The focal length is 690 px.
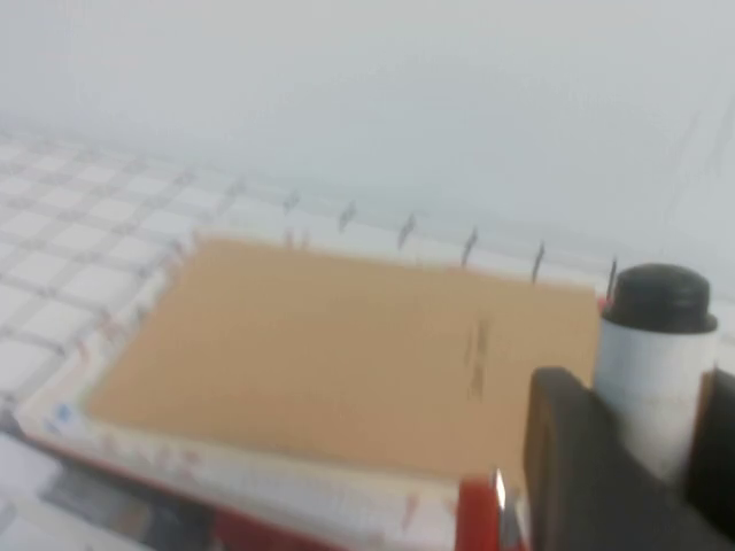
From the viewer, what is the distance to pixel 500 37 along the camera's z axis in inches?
16.84

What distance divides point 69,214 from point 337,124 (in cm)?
21.3

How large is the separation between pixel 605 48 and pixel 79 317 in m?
0.353

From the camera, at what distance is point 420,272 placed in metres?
0.370

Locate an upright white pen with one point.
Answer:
[651,367]

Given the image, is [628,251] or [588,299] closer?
[588,299]

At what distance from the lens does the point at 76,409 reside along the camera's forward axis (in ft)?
0.990

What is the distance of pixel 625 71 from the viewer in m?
0.411

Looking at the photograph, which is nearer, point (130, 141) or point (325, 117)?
point (325, 117)

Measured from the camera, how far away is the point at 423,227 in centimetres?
51.8

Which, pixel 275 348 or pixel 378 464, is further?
pixel 275 348

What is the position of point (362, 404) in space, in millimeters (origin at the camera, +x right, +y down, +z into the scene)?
(2, 52, 294)

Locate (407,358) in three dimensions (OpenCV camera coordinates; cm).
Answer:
(2.2, 3.5, 31.7)

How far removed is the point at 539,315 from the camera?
1.130 ft

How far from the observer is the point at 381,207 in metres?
0.541

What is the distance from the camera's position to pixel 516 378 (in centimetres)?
30.9

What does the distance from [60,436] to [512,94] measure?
1.078 ft

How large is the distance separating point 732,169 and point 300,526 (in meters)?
0.332
